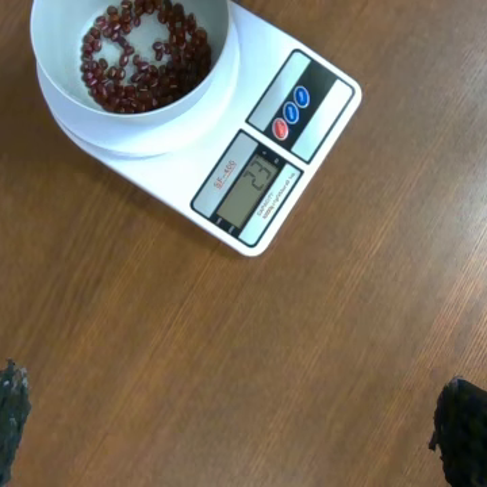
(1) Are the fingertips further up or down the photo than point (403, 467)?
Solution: The fingertips are further up in the photo.
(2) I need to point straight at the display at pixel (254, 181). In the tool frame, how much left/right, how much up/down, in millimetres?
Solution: Shift 12 millimetres to the right and 27 millimetres down.
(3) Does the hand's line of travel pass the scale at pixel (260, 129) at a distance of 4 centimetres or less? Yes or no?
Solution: yes
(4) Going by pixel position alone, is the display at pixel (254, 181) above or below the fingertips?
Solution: The display at pixel (254, 181) appears above the fingertips in the picture.
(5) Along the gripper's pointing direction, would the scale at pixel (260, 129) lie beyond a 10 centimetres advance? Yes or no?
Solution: yes
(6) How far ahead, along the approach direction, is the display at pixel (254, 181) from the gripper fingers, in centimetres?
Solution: Looks like 23.2 centimetres.
